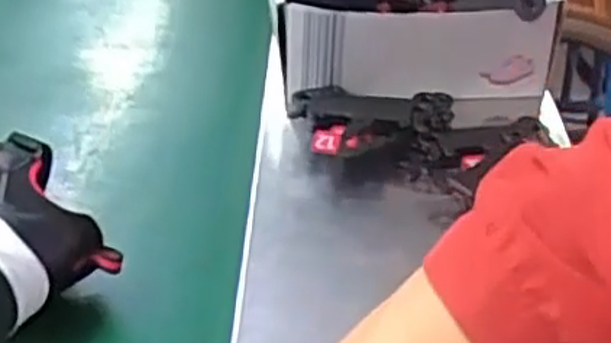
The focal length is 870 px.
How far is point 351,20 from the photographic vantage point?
2.217 feet

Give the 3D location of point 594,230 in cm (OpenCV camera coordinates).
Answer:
(7.7, 1.6, 22.5)

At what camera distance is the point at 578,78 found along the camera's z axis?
140.5cm

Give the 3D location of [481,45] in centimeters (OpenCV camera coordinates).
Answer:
(14.4, -10.3, 69.6)

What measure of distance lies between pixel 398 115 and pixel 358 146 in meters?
0.043

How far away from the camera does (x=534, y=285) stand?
0.229 metres

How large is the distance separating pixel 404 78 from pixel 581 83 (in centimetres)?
80.9

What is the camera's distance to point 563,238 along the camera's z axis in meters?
0.230

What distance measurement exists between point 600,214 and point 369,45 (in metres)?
0.484

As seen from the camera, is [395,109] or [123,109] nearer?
[395,109]

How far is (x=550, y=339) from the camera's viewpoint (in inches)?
8.90

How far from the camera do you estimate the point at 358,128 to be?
0.642 meters

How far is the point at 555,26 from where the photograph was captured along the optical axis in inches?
27.45

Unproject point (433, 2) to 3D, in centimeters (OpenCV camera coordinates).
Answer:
(10.0, -13.3, 66.9)

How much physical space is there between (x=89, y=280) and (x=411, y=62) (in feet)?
0.976

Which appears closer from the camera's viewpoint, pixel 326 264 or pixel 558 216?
pixel 558 216

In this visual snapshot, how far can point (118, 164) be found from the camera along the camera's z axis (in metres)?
0.679

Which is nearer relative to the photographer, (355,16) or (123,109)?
(355,16)

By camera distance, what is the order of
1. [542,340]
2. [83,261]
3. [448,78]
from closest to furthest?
[542,340], [83,261], [448,78]

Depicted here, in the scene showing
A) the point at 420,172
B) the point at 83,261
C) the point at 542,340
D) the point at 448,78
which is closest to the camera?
the point at 542,340

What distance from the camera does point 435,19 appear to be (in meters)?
0.666

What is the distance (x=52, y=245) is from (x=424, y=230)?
9.44 inches

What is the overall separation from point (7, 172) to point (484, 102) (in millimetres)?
389
